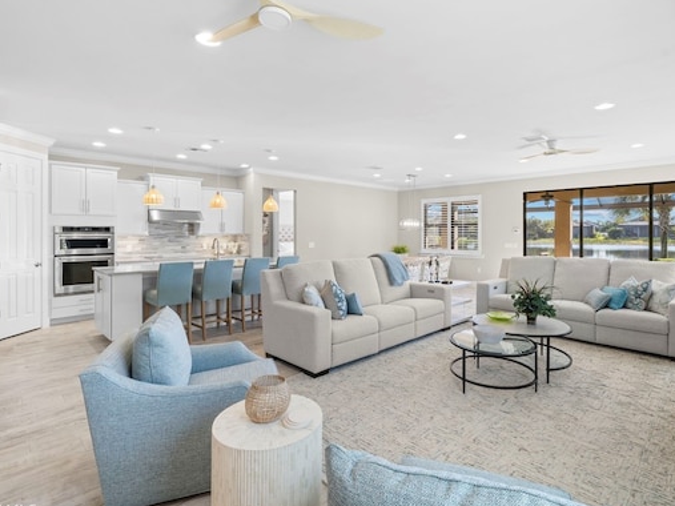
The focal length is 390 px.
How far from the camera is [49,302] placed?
5747mm

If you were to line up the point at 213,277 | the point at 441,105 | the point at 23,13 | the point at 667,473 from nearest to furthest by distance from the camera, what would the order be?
1. the point at 667,473
2. the point at 23,13
3. the point at 441,105
4. the point at 213,277

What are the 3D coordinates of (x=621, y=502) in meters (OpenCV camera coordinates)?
(1.39, 1.22, 1.80)

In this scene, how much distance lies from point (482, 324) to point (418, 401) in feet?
3.22

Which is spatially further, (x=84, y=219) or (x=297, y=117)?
(x=84, y=219)

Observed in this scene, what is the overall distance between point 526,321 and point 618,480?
1.70 metres

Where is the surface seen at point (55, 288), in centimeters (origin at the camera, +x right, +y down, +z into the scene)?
(-391, 48, 582)

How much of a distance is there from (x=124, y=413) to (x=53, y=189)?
17.1 ft

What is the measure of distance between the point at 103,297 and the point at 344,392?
3292 millimetres

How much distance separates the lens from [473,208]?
356 inches

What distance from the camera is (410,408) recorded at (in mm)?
2848

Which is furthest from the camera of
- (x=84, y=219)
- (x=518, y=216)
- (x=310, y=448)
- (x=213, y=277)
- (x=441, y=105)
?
(x=518, y=216)

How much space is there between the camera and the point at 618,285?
4363mm

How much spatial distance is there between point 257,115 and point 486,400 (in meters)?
3.56

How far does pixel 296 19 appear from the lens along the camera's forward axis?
7.26 ft

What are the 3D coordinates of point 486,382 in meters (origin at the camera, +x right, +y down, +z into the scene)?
(1.28, 1.11, 3.24)

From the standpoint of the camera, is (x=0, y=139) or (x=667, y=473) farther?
(x=0, y=139)

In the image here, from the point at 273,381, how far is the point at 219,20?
217cm

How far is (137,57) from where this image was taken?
9.77ft

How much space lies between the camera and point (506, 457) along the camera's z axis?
221cm

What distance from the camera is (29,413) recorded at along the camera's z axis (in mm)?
3037

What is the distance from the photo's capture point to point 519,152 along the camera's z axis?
5.75m

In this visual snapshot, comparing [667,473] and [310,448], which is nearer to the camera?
[310,448]
